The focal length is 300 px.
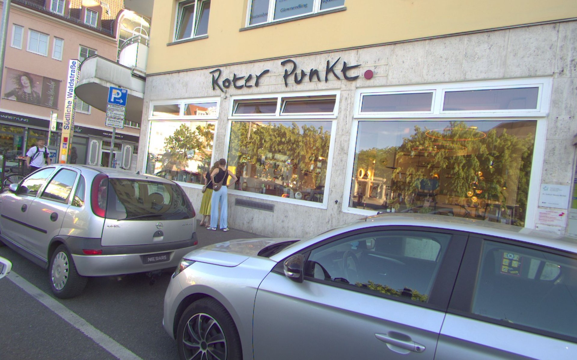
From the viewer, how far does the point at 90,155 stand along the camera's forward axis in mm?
23958

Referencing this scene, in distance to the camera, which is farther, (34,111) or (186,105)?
(34,111)

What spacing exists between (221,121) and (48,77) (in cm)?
2188

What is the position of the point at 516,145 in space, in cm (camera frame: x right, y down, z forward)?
(642, -115, 839)

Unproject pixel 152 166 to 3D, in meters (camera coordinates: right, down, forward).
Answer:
(-4.78, -0.71, 10.34)

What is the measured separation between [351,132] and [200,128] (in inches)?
426

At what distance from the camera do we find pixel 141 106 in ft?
37.1

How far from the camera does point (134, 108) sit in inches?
475

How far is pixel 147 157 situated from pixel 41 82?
18954 millimetres

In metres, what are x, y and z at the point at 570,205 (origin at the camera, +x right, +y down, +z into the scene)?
(4.34, 0.26, 4.58)

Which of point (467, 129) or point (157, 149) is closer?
point (467, 129)

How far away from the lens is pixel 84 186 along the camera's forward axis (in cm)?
346

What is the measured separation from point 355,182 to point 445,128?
7.07 ft

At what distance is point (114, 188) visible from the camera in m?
3.43

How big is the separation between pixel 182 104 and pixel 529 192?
9.17m

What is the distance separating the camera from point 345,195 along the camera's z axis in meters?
6.44

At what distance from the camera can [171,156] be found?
1034cm

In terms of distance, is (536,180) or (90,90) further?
(90,90)

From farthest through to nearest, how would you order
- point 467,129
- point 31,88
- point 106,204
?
1. point 31,88
2. point 467,129
3. point 106,204

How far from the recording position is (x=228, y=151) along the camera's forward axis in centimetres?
822

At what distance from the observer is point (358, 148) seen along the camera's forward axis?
262 inches

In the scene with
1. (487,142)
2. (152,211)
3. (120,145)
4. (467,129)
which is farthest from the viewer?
(120,145)

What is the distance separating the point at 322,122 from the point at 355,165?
49.1 inches
